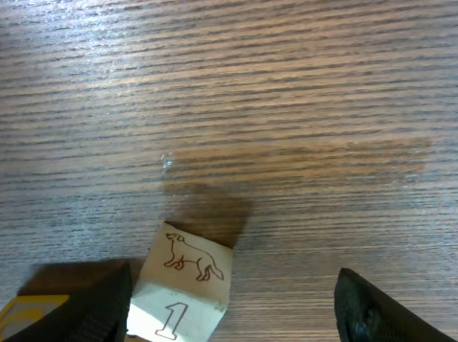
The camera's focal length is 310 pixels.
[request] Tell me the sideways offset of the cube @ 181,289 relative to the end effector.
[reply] 1.7 cm left
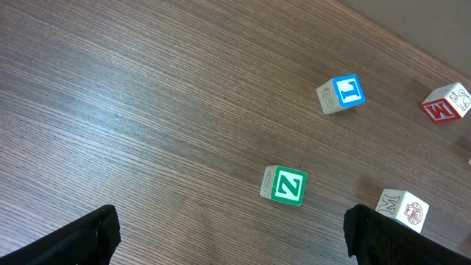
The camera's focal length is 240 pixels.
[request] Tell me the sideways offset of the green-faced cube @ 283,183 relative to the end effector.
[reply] 4.2 cm right
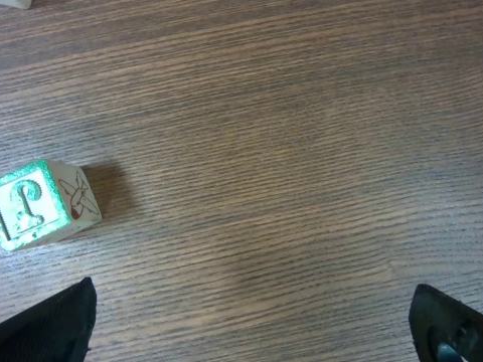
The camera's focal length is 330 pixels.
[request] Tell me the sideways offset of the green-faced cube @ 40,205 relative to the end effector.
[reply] 8.7 cm left
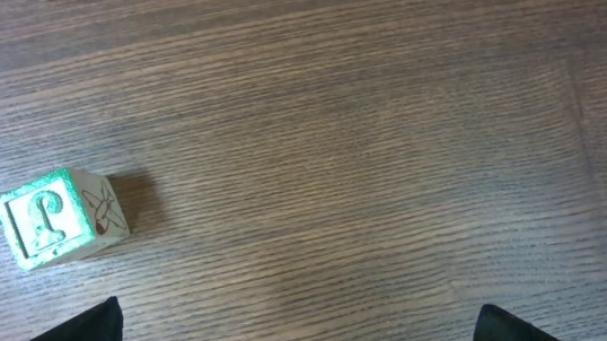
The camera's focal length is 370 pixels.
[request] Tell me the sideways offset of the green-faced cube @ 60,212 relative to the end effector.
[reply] 8.8 cm left
